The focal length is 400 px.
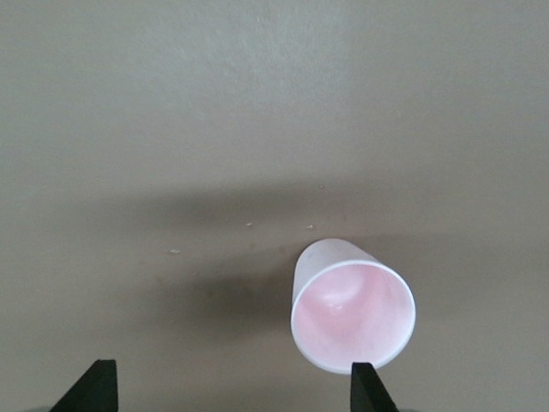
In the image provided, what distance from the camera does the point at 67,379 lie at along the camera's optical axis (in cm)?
32.5

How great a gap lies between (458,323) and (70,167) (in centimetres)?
34.0

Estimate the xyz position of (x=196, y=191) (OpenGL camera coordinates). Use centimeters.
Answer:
(-5.9, 1.1, -30.0)

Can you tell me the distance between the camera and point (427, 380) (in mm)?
350

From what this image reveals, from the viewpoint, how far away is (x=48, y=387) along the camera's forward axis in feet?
1.068

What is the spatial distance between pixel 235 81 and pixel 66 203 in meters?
0.157

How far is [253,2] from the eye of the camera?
276 mm

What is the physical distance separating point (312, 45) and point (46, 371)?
338mm

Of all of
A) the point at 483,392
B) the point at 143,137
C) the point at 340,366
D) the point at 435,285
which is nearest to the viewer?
the point at 340,366

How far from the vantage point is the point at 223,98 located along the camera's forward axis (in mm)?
288

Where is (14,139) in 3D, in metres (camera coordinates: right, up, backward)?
(-0.190, 0.049, -0.282)

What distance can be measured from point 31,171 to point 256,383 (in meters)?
0.250

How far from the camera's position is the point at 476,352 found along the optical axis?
1.140 feet

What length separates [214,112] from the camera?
28.9 centimetres

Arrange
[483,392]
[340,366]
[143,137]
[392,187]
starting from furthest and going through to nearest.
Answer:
[483,392] → [392,187] → [143,137] → [340,366]

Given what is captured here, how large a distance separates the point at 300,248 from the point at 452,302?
5.49 inches

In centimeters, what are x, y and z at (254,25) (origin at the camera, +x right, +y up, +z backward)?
(-1.4, 12.6, -27.9)

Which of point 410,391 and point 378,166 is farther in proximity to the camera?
point 410,391

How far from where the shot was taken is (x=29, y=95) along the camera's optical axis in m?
0.277

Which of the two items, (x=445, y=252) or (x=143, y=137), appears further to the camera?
(x=445, y=252)

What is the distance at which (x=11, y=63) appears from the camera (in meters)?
0.272

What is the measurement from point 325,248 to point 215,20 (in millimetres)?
177

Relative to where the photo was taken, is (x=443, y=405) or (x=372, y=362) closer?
(x=372, y=362)
